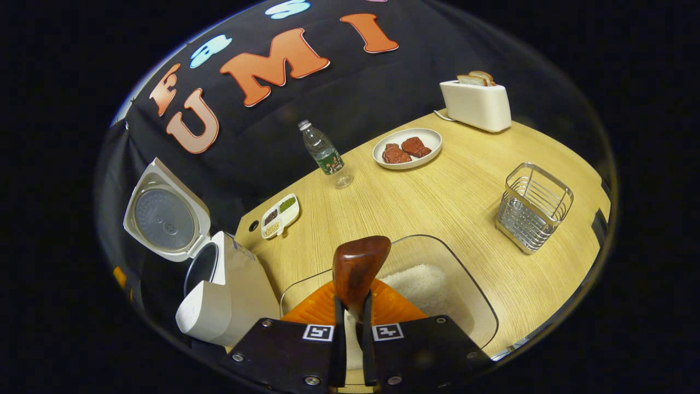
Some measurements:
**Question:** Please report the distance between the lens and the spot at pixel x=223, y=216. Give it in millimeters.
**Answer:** Around 807 mm.

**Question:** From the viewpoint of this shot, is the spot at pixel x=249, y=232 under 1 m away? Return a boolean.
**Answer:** True

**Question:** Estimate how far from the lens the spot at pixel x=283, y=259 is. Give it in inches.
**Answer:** Around 15.6 in.

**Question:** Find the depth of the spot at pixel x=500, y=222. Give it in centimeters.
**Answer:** Around 19.2 cm.

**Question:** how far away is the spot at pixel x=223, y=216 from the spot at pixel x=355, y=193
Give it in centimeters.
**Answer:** Around 83.2 cm.

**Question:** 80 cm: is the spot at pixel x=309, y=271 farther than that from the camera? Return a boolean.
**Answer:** False

